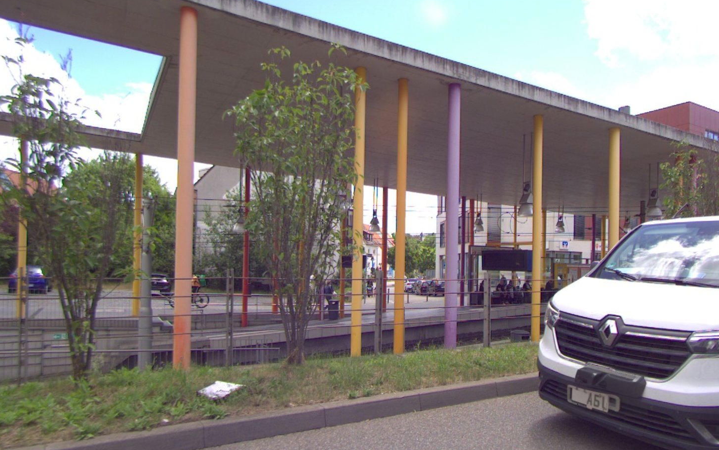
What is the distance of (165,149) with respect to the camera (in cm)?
1976

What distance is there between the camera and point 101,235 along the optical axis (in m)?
4.32

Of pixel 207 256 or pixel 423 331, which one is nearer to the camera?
pixel 423 331

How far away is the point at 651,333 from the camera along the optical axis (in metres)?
3.86

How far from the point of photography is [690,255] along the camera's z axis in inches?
221

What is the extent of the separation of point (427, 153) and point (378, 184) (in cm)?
756

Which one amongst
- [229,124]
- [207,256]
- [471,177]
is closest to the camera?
[229,124]

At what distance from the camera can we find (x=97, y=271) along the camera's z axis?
4460mm

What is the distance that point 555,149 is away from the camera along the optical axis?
16.9 metres

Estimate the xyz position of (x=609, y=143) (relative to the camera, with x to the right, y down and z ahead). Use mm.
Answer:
(7137, -2214, 13972)

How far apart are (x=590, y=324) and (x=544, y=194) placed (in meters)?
23.7

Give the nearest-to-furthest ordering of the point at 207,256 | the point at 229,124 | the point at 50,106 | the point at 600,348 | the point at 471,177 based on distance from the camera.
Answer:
the point at 600,348 < the point at 50,106 < the point at 229,124 < the point at 471,177 < the point at 207,256

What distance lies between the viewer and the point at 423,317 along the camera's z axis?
22.3 meters

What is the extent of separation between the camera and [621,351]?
159 inches

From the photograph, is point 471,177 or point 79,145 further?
point 471,177

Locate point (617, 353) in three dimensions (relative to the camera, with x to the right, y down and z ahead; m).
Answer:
(2.21, 1.06, 4.11)

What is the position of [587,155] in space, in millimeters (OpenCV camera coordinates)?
(8225, -2404, 17667)

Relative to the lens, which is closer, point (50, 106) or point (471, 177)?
point (50, 106)

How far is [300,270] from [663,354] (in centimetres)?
340

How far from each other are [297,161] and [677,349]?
3.99 m

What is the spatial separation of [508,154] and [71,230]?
16.0 meters

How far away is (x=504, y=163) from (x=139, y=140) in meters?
13.9

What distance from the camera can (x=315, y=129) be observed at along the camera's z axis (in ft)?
16.1
